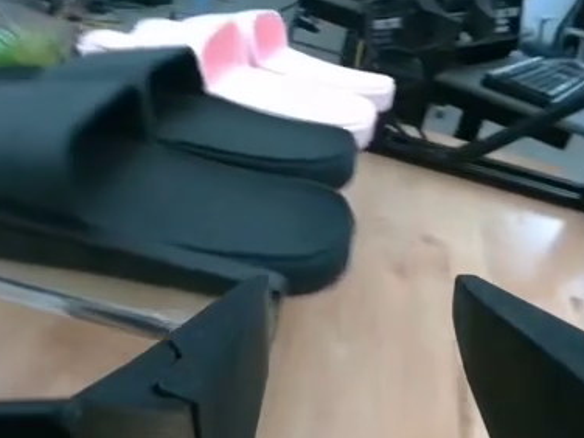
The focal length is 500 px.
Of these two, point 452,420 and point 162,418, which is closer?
point 162,418

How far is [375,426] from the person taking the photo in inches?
14.07

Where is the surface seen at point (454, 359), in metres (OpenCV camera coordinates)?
(0.141, 0.122, 0.429)

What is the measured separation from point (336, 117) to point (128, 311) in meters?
0.215

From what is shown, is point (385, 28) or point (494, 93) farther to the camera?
point (494, 93)

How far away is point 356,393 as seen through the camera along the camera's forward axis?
0.380m

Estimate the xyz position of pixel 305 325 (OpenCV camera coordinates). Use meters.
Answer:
(0.012, 0.091, 0.434)

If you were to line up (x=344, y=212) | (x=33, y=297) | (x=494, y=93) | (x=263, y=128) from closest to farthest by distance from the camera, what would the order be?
(x=33, y=297) < (x=344, y=212) < (x=263, y=128) < (x=494, y=93)

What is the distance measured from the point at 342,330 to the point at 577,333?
369 mm

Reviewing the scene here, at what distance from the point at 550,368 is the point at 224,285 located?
0.520 feet

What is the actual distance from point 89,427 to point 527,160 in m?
0.945

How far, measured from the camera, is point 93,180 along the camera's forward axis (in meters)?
0.236

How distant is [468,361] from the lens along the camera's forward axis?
0.314ft

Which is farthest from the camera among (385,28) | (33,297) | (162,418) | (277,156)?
(385,28)

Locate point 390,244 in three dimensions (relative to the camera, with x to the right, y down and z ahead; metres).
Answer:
(0.113, 0.029, 0.568)

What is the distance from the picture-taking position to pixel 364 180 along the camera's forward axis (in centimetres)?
69.6

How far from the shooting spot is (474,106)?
102.2 cm

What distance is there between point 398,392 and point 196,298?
23.1cm

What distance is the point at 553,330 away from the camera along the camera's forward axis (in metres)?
0.076

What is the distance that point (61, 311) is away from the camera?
21.5 cm

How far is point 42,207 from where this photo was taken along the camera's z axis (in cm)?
20.5

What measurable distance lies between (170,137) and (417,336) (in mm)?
284
